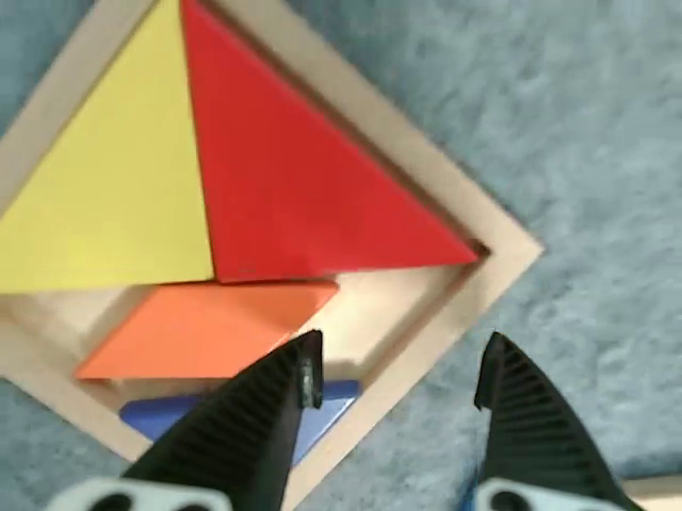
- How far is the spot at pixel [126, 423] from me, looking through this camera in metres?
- ~0.133 meters
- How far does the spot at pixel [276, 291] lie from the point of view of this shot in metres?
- ~0.127 meters
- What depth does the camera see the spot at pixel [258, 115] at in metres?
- ~0.116 meters
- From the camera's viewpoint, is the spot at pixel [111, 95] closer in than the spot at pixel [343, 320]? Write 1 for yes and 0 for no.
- 1
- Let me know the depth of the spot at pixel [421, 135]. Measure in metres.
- ~0.121 meters
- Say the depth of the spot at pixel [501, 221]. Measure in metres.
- ~0.126 meters
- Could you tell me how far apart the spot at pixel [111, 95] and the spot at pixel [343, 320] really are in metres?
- ~0.081 meters
